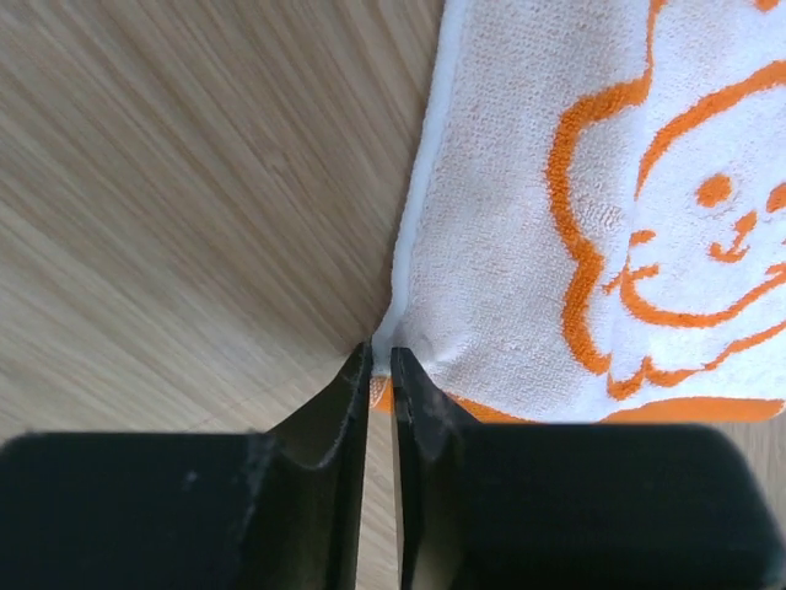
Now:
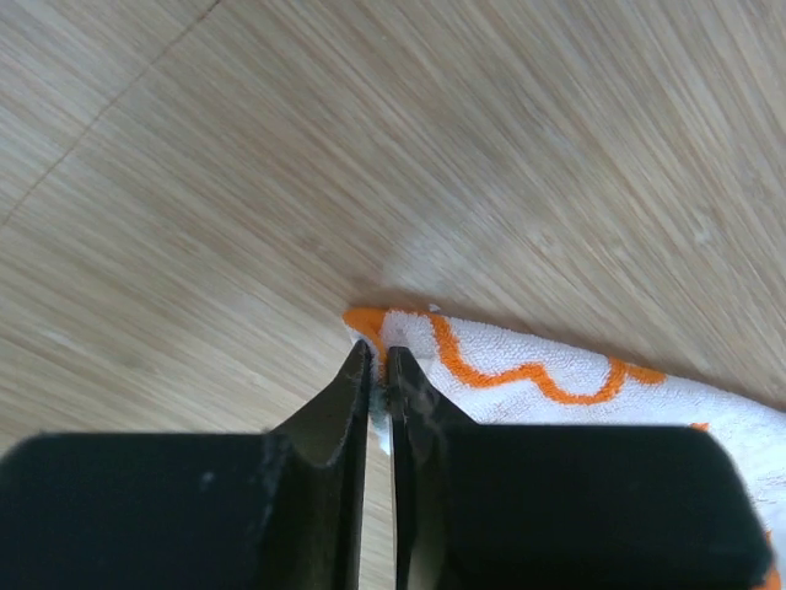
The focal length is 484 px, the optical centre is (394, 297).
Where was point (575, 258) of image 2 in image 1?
hidden
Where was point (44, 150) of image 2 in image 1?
[195, 415]
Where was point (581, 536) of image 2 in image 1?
on the gripper
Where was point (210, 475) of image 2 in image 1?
on the gripper
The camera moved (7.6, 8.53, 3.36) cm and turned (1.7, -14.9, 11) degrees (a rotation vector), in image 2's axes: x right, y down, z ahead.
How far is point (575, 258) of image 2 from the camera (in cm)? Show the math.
Same point in image 1: hidden, so can't triangulate
Depth by eye ≈ 16.3 cm
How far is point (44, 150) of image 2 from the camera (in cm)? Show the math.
Same point in image 1: (195, 415)
Lens distortion: small
Without the rotation = (195, 415) rotated by (-1.7, 14.9, -11) degrees = (354, 445)
Shift in x = 354 − 44 = 310 px
Pixels from centre = 354 − 394 = -40 px
Depth = (focal length × move right − pixels from centre × move ahead) / shift = (484 × 7.6 − (-40) × 3.36) / 310 = (3678.4 − (-134.4)) / 310 = 3812.8 / 310 = 12.3 cm
